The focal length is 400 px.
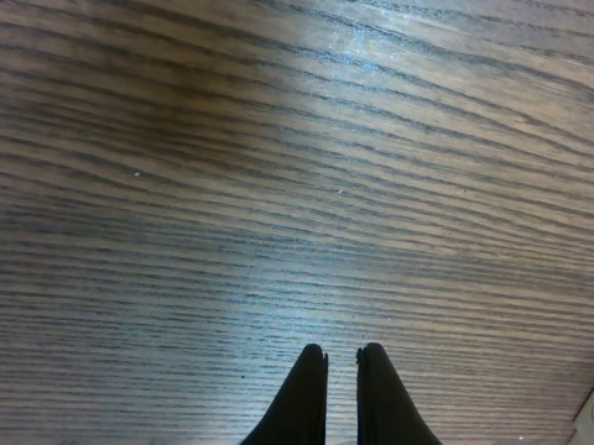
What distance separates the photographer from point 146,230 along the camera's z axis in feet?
0.426

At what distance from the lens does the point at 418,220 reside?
136mm

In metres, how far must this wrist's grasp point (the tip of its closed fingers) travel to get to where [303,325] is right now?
0.053

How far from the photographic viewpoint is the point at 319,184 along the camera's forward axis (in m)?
0.129

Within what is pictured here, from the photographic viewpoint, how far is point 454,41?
0.380 feet

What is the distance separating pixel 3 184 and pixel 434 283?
141mm

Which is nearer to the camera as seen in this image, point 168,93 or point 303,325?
point 168,93

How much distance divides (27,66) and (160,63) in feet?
0.108

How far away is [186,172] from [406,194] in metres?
0.070

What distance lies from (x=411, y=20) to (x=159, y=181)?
0.289ft

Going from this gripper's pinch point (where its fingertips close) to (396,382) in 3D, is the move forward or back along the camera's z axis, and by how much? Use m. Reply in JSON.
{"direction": "back", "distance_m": 0.023}

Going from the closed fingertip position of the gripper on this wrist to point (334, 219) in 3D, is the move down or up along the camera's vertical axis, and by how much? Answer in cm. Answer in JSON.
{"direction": "up", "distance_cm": 3.5}

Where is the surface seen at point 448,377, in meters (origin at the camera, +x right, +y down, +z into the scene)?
(0.064, 0.065, 0.163)

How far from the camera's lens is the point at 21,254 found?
13.0cm

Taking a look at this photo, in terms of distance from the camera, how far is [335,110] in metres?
0.121

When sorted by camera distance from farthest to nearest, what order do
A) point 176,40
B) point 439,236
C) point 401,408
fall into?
point 439,236
point 176,40
point 401,408

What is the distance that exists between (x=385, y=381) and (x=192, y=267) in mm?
82

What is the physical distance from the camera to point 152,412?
15.6cm

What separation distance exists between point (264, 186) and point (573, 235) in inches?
4.64

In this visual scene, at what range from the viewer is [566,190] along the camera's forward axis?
0.136 meters

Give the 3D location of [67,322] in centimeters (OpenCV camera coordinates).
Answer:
(-7.5, 3.3, 13.9)

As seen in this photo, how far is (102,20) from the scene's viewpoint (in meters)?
0.109

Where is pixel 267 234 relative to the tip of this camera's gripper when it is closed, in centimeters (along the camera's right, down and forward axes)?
(-1.8, -3.0, 3.9)

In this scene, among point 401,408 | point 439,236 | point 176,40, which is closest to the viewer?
point 401,408

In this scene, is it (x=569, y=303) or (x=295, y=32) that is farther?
(x=569, y=303)

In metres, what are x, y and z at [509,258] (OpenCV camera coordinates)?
(0.080, 0.014, 0.144)
